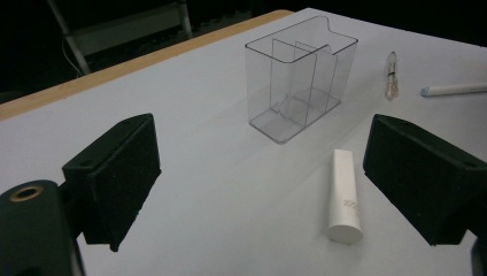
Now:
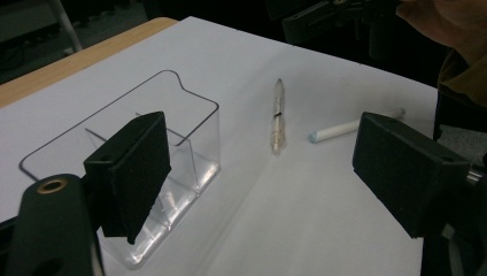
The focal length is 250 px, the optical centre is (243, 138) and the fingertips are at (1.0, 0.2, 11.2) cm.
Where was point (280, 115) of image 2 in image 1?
[393, 74]
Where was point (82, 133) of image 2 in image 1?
[271, 41]
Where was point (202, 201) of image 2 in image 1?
[328, 118]
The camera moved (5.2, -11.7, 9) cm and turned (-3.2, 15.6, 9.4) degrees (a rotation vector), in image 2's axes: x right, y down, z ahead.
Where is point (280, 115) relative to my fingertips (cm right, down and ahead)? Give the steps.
Match in image 1: (393, 74)
Lens distortion: small
With the camera's turn undone = (393, 74) rotated by (3.2, -15.6, -9.4) degrees = (302, 50)
Shift in y = 50 - 115 = -65 px
Pixels from centre = 50 - 138 = -88 px
Depth = (focal length × move down - pixels from centre × move ahead) / shift = (250 × (-11.7) - (-88) × 9) / (-65) = (-2925 - (-792)) / (-65) = -2133 / (-65) = 32.8 cm
Right of the camera = (x - centre x) × depth / focal length = (280 - 243) × 32.8 / 250 = 4.9 cm
Down from the camera = (y - centre y) × depth / focal length = (115 - 138) × 32.8 / 250 = -3.0 cm
From the fingertips = (right, down, depth) - fingertips = (4.9, -3.0, 32.8) - (1.0, 0.2, 11.2) = (3.9, -3.2, 21.6) cm
Is that point where the fingertips would close? no
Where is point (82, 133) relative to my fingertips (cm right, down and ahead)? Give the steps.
Match in image 1: (271, 41)
Lens distortion: small
With the camera's turn undone = (271, 41) rotated by (3.2, -15.6, -9.4) degrees = (184, 25)
Shift in y = 25 - 133 = -108 px
Pixels from centre = 25 - 138 = -113 px
Depth = (focal length × move down - pixels from centre × move ahead) / shift = (250 × (-11.7) - (-113) × 9) / (-108) = (-2925 - (-1017)) / (-108) = -1908 / (-108) = 17.7 cm
Right of the camera ≈ -11.6 cm
Down from the camera ≈ -0.3 cm
From the fingertips = (right, down, depth) - fingertips = (-11.6, -0.3, 17.7) - (1.0, 0.2, 11.2) = (-12.6, -0.5, 6.5) cm
Is that point where the fingertips would close? no
